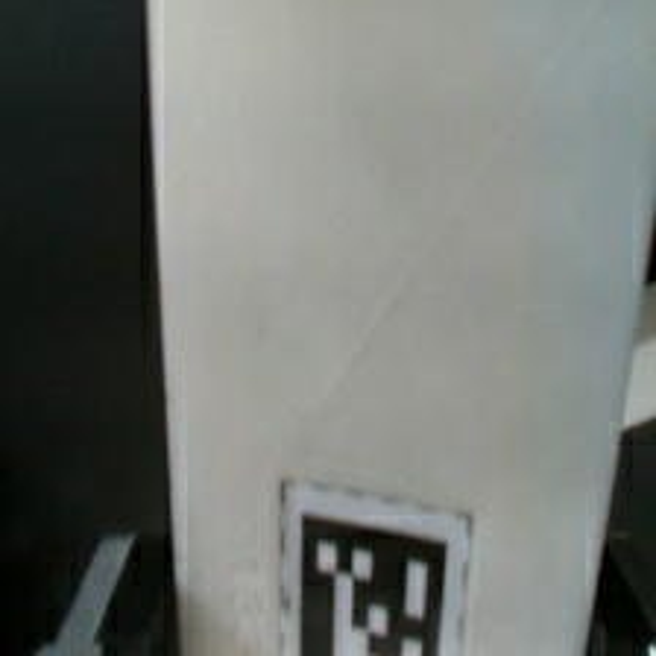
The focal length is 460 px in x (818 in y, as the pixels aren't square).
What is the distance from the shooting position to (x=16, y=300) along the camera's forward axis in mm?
308

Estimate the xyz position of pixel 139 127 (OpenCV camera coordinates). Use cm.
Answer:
(-10.8, -6.1, 26.0)

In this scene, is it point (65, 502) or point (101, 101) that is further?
point (65, 502)

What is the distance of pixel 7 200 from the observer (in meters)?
0.29

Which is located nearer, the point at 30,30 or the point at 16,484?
the point at 30,30

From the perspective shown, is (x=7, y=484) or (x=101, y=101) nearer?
(x=101, y=101)

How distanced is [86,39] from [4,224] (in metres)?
0.10

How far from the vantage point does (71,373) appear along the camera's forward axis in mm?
307

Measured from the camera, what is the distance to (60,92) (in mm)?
267

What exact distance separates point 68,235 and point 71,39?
0.07 metres

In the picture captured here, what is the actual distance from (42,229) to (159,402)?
94mm

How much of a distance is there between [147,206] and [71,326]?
79 millimetres

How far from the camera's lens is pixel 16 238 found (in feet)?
0.97

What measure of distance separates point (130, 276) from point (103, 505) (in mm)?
106

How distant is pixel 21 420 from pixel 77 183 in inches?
4.81

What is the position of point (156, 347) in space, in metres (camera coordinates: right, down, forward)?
(-0.109, 0.008, 0.287)

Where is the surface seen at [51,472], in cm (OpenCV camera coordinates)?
(-20.1, 6.0, 33.2)

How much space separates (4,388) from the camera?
0.33m

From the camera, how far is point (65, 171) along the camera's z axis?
277 millimetres

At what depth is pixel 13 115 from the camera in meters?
0.28

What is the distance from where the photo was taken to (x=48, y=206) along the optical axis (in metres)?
0.28
